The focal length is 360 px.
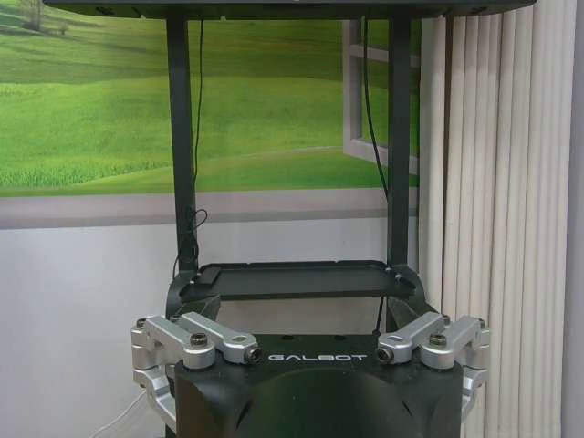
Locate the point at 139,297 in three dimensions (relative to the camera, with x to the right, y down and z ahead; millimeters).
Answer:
(-410, 211, 982)

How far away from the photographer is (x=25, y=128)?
0.91 m

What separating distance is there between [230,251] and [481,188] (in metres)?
0.66

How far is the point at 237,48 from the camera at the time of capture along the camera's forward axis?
3.025 feet

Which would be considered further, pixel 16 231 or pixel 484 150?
pixel 16 231

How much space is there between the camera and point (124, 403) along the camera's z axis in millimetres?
1014

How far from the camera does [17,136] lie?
0.91 meters

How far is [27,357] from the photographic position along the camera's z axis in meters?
0.98

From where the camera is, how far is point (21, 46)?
0.88m

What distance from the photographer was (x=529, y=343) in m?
0.91

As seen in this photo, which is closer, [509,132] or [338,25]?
[509,132]

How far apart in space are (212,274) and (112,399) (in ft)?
1.68

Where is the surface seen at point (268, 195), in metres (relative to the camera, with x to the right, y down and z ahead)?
(-0.051, -0.071, 0.976)

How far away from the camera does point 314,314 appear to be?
1.03 metres

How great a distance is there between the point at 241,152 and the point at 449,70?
1.811ft

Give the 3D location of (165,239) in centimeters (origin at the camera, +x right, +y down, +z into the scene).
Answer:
(-33.1, 4.9, 96.9)

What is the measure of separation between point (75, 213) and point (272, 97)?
60.8 cm

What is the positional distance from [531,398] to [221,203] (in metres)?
0.97

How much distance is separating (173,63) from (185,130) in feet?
0.50

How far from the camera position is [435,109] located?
2.787 ft

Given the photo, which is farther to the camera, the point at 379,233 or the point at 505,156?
the point at 379,233
